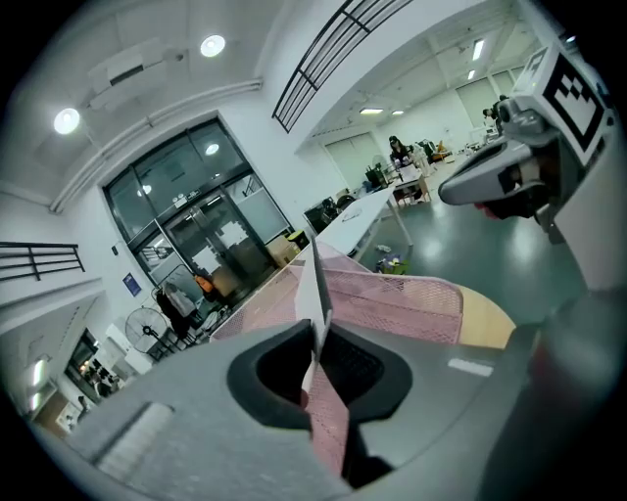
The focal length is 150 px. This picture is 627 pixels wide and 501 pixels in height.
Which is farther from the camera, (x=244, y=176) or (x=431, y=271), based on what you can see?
(x=244, y=176)

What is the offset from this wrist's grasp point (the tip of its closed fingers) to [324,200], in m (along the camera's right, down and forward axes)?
(0.257, -1.071, 2.907)

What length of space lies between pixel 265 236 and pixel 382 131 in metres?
5.997

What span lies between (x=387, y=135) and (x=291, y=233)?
213.67 inches

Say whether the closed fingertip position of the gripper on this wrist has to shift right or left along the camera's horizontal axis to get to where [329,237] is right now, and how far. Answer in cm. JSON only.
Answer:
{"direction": "right", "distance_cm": 13.1}

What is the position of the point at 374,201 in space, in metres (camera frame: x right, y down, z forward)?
(0.590, -0.446, 1.297)

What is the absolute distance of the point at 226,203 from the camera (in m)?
3.090

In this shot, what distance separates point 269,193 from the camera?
11.753 feet

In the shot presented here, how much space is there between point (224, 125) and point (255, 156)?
1.312m

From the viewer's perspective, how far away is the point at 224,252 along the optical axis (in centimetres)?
307.0

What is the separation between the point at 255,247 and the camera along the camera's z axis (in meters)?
3.440

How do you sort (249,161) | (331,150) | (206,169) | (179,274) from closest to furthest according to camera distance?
(179,274)
(206,169)
(249,161)
(331,150)

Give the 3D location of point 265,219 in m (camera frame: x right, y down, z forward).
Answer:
(-1.167, -0.725, 3.606)

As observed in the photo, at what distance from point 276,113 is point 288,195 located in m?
2.375

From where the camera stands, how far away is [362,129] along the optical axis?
4717mm

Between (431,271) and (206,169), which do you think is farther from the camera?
(206,169)

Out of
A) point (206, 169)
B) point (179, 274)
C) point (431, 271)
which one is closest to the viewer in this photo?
point (431, 271)

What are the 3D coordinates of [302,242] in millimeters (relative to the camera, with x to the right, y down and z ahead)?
(-230, -141, 3398)

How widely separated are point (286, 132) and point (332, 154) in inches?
65.55

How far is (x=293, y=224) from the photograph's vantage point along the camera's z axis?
372.7 centimetres

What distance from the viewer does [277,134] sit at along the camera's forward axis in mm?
3356

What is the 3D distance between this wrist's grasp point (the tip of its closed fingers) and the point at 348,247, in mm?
753

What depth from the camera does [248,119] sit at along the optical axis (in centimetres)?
292.2

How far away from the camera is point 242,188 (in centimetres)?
329.7

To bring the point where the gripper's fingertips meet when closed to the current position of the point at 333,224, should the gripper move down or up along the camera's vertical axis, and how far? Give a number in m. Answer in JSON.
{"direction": "up", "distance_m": 0.283}

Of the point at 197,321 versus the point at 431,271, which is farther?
the point at 197,321

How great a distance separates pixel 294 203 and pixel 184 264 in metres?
2.912
